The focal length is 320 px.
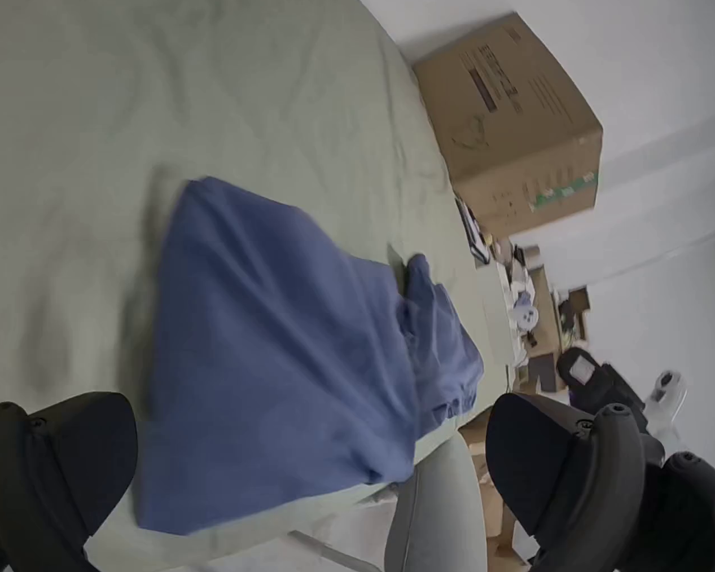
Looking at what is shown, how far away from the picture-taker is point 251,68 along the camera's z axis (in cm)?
24.1

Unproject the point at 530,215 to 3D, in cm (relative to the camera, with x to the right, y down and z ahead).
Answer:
(65.3, -24.2, 108.0)

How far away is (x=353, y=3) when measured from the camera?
665mm

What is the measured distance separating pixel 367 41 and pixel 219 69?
1.953 feet

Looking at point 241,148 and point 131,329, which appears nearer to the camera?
point 131,329

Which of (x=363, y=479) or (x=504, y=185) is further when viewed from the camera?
(x=504, y=185)

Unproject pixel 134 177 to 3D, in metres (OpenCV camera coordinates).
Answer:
(-0.121, -0.056, 0.139)

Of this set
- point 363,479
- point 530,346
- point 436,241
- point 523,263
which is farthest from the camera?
point 523,263

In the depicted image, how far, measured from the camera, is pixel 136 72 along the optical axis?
140mm

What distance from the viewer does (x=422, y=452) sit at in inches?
15.20

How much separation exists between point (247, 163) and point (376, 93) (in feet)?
1.419

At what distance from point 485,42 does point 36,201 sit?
1324 millimetres

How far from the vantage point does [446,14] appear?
85.0cm

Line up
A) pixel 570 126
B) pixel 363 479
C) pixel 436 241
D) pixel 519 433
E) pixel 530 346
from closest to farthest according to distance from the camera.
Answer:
pixel 519 433
pixel 363 479
pixel 436 241
pixel 570 126
pixel 530 346

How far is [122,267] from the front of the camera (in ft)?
0.422

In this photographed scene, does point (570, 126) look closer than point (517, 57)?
Yes

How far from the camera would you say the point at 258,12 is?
27.1 centimetres

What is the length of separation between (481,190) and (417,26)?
0.658 metres

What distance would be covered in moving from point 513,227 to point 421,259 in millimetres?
976

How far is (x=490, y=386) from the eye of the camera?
2.470 feet

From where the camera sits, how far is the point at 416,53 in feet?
3.360

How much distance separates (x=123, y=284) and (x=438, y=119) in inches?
42.47

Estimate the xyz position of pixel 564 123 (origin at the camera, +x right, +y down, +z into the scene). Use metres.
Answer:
(0.609, -0.431, 0.717)
